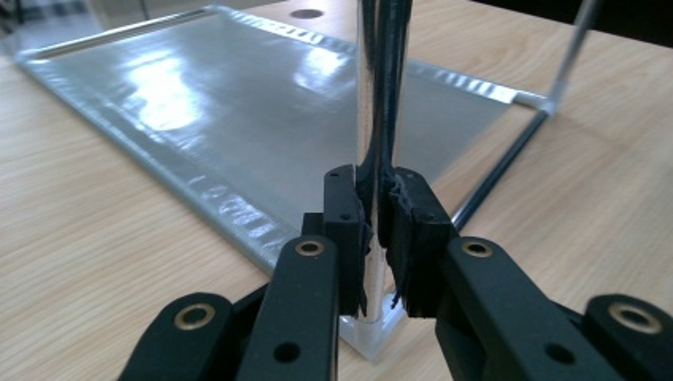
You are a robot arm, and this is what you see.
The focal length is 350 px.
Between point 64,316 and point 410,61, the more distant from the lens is point 410,61.
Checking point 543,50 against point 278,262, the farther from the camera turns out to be point 543,50.
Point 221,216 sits 20.5 cm from the camera.
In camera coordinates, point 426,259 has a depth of 8.0 cm.
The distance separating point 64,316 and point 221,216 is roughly 8.6 cm.
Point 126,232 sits 19.7 cm from the camera.
